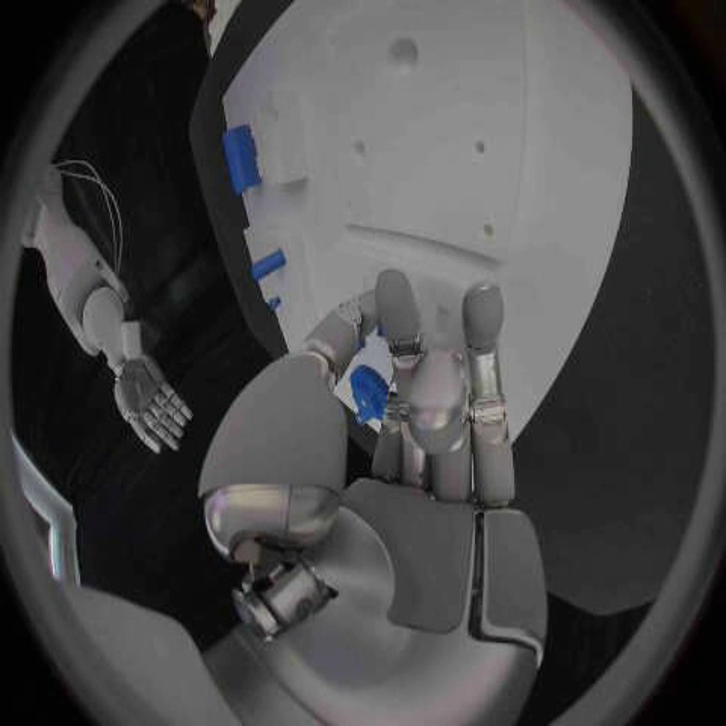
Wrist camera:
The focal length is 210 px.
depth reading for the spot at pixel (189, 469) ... 65 cm
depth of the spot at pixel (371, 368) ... 22 cm
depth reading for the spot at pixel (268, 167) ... 13 cm
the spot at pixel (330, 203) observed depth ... 14 cm
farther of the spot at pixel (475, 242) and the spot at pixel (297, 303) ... The spot at pixel (297, 303)
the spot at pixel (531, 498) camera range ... 15 cm
